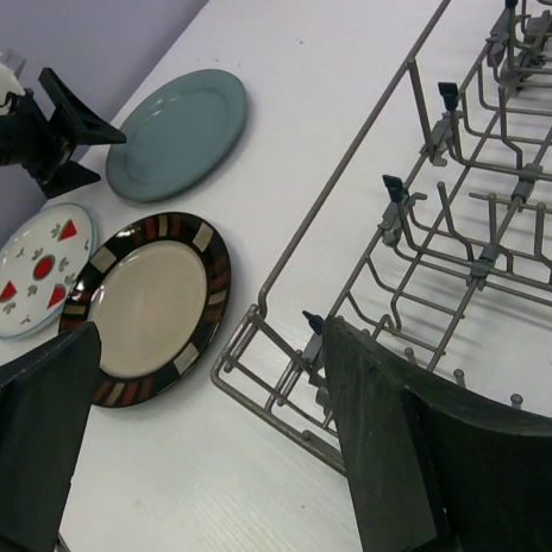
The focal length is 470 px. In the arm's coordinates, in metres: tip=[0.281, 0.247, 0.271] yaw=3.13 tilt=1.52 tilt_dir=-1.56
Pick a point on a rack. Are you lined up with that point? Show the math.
Rack: pixel (538, 58)
Spot straight below the gripper: (386, 484)
Offset right in the picture ≈ 0.201 m
Offset up in the picture ≈ 0.301 m
Picture right, in the arm's axes = (cos(yaw), sin(yaw)) = (cos(3.13), sin(3.13)) = (-1.000, 0.012)
Picture up, in the arm's axes = (-sin(yaw), cos(yaw)) = (-0.012, -1.000)
Move = offset right * picture right + offset up * picture up = 0.201 * (-1.000, 0.012) + 0.301 * (-0.012, -1.000) = (-0.205, -0.299) m
Target = tip + move = (0.281, 0.247) + (-0.205, -0.299) = (0.076, -0.052) m
Distance to move = sqrt((-0.205)^2 + (-0.299)^2) = 0.363 m
Lined up (within 0.02 m)? 0.363 >= 0.02, so no
